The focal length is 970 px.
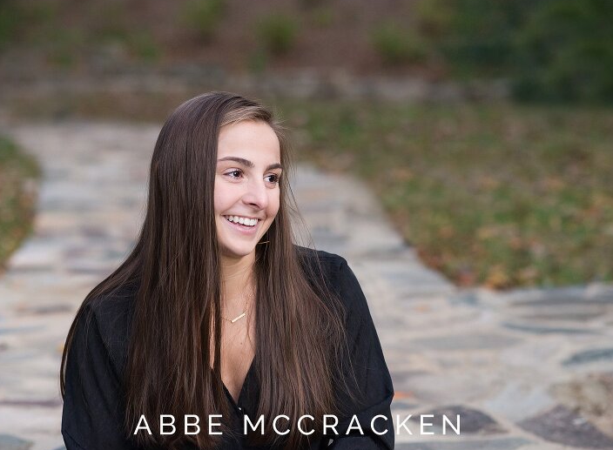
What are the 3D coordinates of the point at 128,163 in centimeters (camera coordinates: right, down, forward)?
(-192, -67, 1039)

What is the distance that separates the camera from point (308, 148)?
11.5 metres

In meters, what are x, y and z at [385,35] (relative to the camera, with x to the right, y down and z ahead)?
(1.41, -3.39, 17.24)

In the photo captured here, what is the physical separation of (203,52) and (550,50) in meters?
6.37

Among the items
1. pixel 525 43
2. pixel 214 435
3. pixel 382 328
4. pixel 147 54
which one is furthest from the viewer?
pixel 147 54

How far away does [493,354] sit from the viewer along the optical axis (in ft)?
15.6

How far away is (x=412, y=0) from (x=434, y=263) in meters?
13.0

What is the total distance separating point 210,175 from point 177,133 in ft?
0.44

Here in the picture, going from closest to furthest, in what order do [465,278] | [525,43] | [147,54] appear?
[465,278]
[525,43]
[147,54]

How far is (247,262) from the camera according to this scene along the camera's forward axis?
2550mm

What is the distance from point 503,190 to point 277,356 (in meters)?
6.76

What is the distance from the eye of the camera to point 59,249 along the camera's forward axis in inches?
270

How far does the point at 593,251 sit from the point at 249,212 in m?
5.04

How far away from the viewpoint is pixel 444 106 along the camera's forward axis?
48.9ft

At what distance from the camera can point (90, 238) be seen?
23.7 feet

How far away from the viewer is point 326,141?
11816 millimetres

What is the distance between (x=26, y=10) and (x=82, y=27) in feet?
4.17

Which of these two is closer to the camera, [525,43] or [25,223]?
[25,223]

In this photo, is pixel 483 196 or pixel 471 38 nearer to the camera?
pixel 483 196

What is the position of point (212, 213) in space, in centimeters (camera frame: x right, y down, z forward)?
(-23, -3, 234)

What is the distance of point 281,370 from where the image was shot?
2469 mm

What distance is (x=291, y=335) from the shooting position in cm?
250

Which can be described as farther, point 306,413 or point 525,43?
point 525,43
